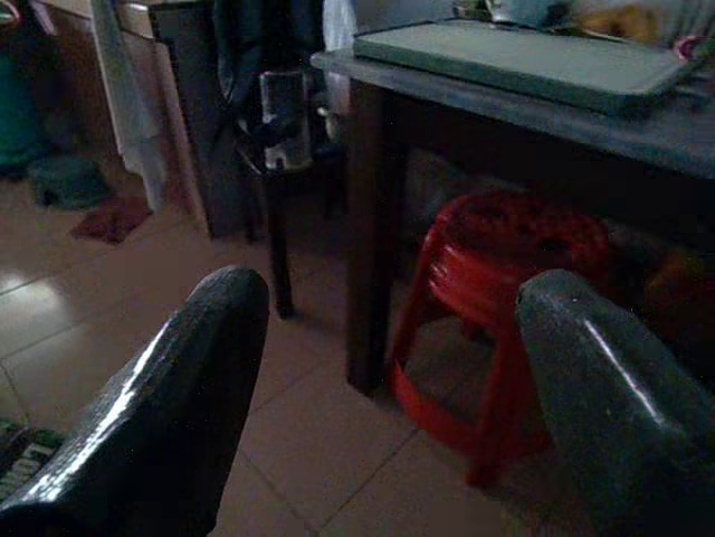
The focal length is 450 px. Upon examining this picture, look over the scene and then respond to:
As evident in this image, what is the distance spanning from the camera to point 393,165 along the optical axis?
653 millimetres

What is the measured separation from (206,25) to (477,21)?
2.267ft

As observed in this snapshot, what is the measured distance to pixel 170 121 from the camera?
1189 millimetres

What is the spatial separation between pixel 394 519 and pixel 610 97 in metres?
0.70

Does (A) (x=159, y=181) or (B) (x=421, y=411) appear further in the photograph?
(A) (x=159, y=181)

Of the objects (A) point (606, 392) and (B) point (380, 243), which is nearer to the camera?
(A) point (606, 392)

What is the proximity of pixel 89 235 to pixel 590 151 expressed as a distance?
1354 mm

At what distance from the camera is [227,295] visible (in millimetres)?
81

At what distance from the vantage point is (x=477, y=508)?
2.523ft

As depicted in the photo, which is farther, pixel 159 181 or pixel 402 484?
pixel 159 181

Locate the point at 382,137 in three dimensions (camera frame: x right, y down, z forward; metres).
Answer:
(0.032, -0.168, 0.599)

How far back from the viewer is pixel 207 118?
1.16 metres

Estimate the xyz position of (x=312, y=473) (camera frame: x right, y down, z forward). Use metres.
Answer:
(-0.084, 0.378, 0.810)

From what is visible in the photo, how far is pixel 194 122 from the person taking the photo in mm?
1142

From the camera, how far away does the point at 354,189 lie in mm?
692

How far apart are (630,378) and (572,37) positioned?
647 mm

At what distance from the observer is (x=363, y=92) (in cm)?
57.4

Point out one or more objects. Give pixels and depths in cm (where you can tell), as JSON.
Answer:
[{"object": "red stool", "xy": [513, 280]}, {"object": "dark table leg", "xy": [363, 246], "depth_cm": 74.4}]
